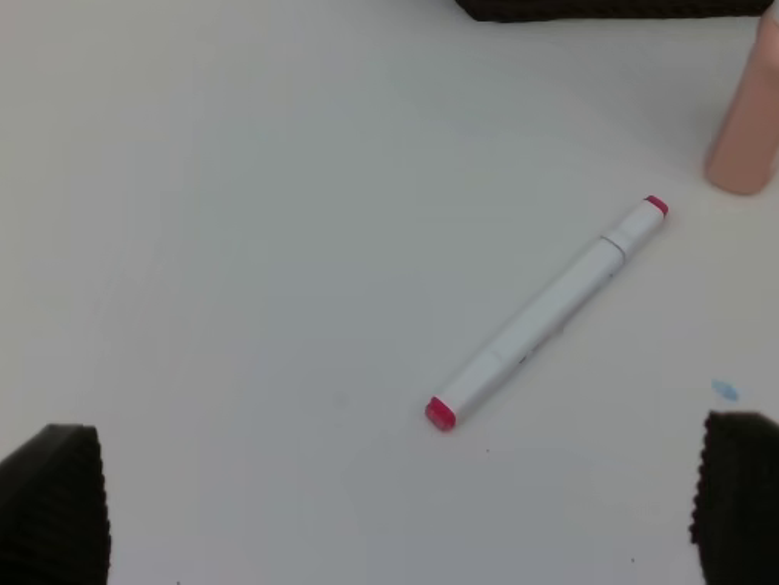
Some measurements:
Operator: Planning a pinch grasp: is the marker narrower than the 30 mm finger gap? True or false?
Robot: True
